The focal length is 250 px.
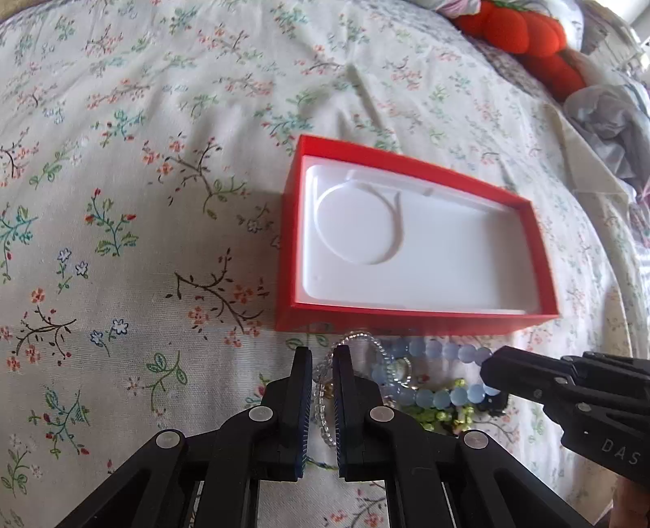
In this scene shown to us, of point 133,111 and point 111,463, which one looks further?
point 133,111

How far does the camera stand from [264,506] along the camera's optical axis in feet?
0.397

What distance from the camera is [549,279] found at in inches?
6.59

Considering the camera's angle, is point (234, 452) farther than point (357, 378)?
No

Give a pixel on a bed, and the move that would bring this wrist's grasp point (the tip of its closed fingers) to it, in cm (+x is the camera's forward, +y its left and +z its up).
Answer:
[162, 182], offset (3.3, 10.4, 9.3)

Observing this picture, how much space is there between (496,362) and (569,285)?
0.242m

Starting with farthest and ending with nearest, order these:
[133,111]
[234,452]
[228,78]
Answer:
[228,78]
[133,111]
[234,452]

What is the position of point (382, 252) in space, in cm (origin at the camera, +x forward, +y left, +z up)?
(16.1, -3.1, 1.2)

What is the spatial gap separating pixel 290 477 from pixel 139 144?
0.213 m

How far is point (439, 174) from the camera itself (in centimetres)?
17.0

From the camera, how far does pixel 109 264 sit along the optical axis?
0.447 feet

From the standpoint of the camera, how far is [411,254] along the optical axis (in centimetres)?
16.5

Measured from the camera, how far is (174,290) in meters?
0.146

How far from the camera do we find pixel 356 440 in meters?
0.070

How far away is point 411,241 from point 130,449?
0.195 meters

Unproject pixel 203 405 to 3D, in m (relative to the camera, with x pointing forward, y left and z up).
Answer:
(0.135, 0.063, -0.068)

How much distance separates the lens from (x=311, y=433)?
0.484 feet

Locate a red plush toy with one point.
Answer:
(524,36)

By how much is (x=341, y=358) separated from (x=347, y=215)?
83 mm
